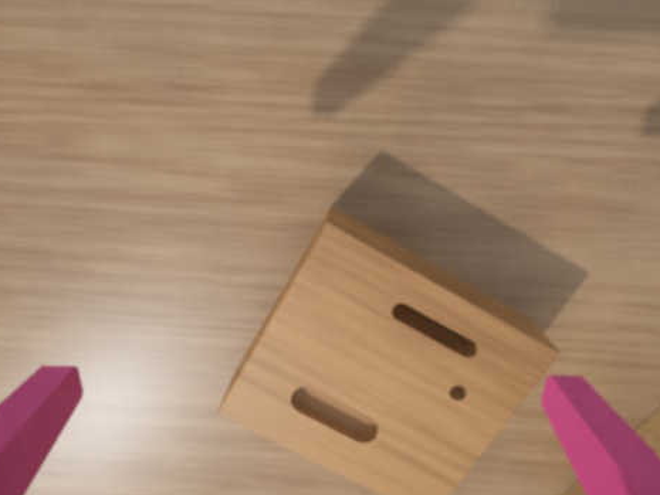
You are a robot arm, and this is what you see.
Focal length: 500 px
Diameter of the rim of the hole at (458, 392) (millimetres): 5
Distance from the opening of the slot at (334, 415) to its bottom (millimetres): 5
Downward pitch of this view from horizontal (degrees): 75
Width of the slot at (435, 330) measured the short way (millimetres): 6
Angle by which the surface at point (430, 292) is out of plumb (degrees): 90
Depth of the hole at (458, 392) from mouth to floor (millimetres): 5
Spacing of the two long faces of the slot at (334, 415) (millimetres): 10
